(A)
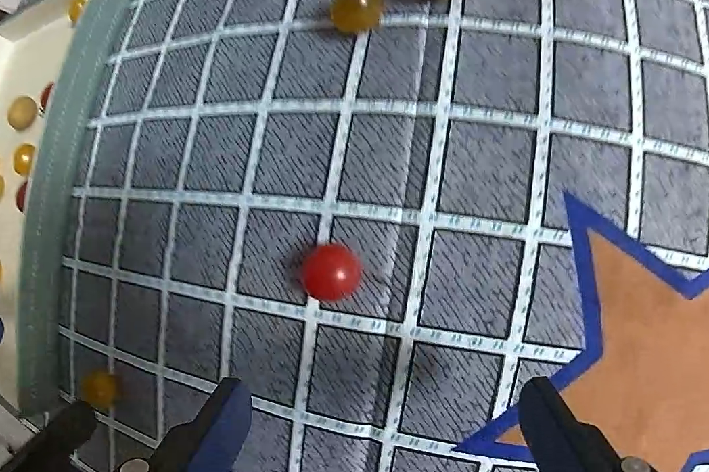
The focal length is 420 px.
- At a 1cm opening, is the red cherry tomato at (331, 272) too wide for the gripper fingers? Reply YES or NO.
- YES
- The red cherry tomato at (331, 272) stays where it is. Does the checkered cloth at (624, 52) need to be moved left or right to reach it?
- Left
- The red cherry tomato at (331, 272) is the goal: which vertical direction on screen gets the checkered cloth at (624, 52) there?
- Down
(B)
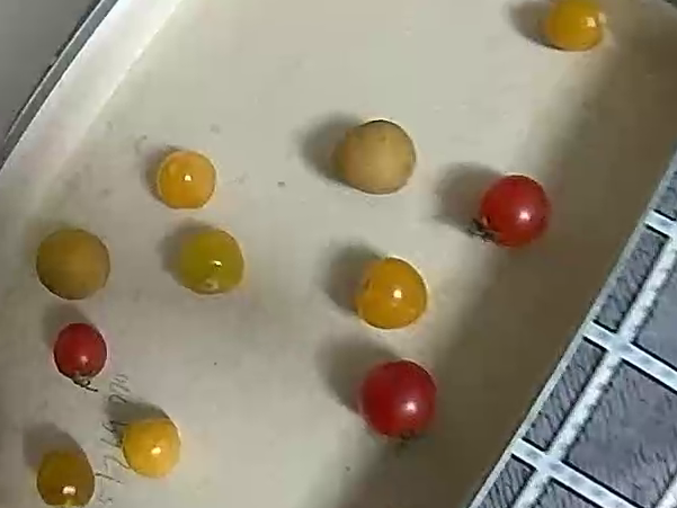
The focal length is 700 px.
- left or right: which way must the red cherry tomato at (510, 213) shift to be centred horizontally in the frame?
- Left
